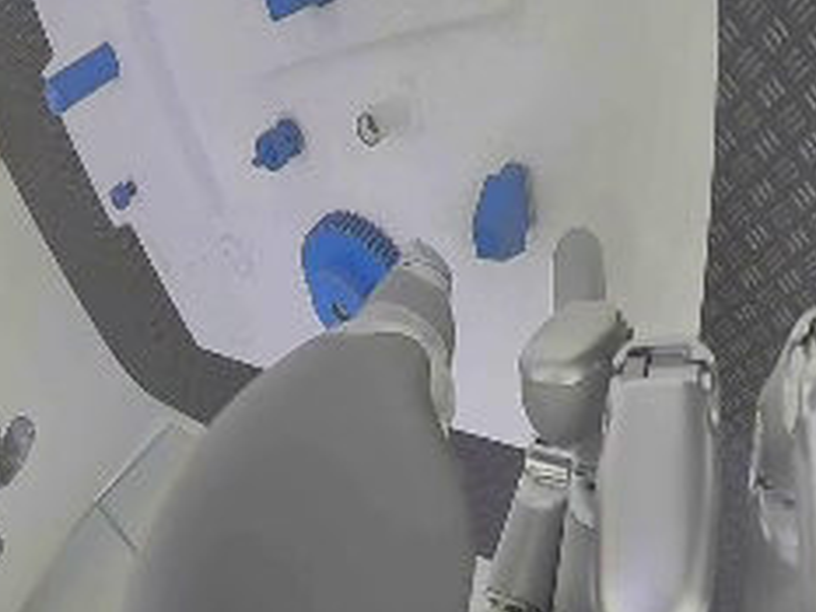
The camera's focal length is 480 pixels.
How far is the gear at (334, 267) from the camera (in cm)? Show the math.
Physical size: about 4.0 cm
Edge pixels: (312, 296), (371, 222)
Apparent size = sqrt((371 - 312)^2 + (296 - 222)^2) = 95 px
Depth = focal length * physical size / apparent size = 480 * 4.0 / 95 = 20.2 cm
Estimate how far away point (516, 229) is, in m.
0.145
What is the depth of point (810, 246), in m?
0.121
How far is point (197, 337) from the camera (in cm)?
34.7
